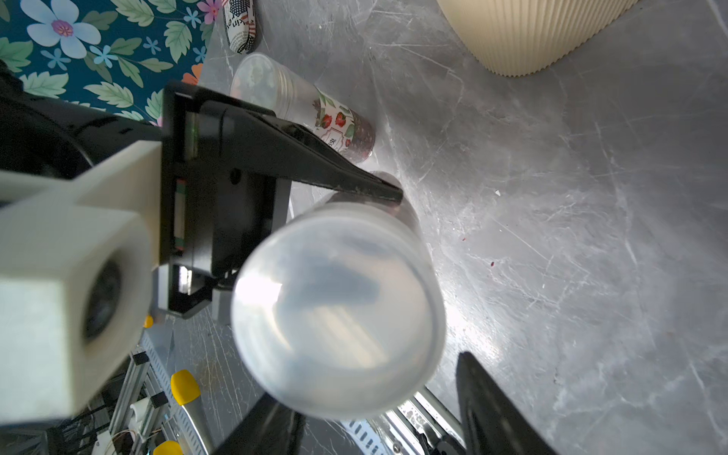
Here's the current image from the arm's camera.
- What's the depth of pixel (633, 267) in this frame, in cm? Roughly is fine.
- 23 centimeters from the camera.
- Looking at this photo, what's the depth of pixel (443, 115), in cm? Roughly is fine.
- It's 31 centimeters away.
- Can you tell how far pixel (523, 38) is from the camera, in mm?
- Close to 203 millimeters.
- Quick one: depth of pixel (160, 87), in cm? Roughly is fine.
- I'd estimate 59 centimeters.
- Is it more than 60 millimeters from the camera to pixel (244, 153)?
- Yes
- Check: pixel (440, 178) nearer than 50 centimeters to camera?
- Yes
